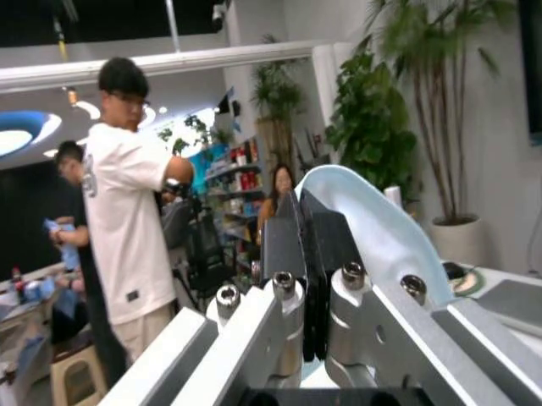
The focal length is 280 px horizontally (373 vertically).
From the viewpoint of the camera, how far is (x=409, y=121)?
2724 millimetres

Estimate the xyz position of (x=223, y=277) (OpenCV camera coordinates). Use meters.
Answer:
(-0.574, 0.678, 3.470)

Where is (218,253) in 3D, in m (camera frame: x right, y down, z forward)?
(-0.685, 0.487, 3.730)

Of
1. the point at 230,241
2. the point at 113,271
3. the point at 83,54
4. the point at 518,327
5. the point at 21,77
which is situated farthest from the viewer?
the point at 83,54

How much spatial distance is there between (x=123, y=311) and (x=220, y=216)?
3.273 meters

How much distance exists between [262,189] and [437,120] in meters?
1.857

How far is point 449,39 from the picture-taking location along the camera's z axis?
2.184m

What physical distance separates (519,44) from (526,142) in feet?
1.827

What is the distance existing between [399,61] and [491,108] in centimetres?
80.3

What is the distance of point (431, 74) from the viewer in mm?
2365

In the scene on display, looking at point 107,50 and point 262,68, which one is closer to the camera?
point 262,68

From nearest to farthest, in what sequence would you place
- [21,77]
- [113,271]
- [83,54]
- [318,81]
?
1. [113,271]
2. [21,77]
3. [318,81]
4. [83,54]

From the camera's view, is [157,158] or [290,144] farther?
[290,144]

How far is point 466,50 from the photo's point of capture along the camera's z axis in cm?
234.1

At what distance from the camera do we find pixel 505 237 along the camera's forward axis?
2326mm

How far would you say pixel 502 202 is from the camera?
2.301 meters

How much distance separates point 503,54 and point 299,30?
2.678 meters

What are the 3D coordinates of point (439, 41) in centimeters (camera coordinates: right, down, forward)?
(139.2, -99.7, 221.1)

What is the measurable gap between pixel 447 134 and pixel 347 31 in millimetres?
1508

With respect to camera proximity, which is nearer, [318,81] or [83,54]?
[318,81]

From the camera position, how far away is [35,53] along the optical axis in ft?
15.325

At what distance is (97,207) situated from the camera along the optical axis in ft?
3.946

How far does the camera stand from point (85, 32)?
485.6cm
